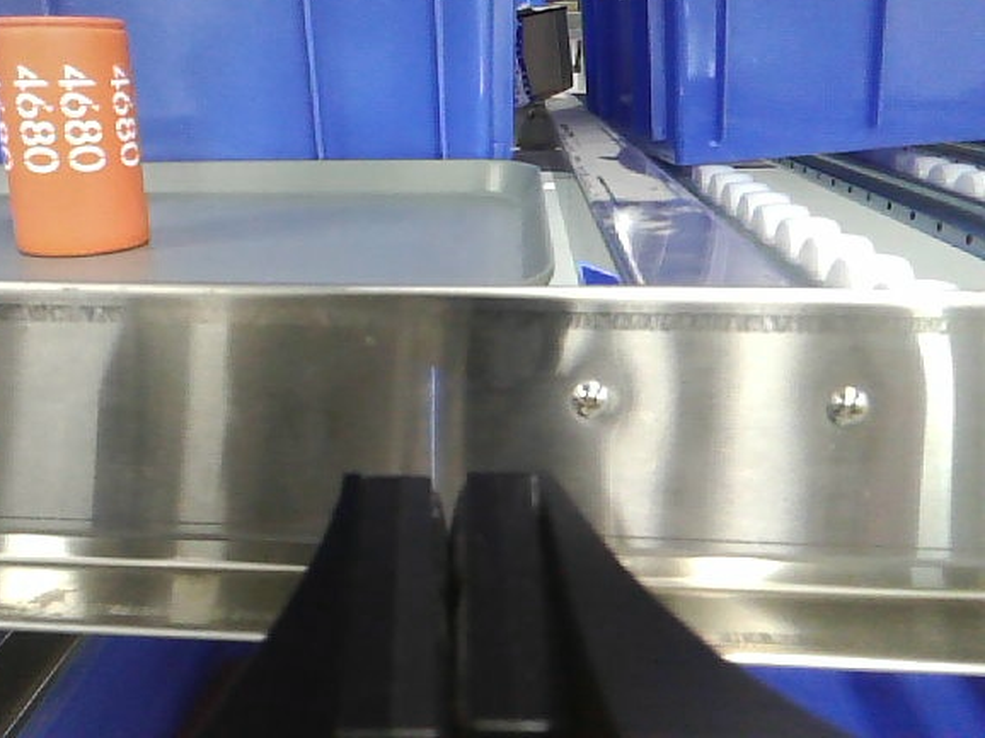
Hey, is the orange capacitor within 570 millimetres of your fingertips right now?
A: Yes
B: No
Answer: A
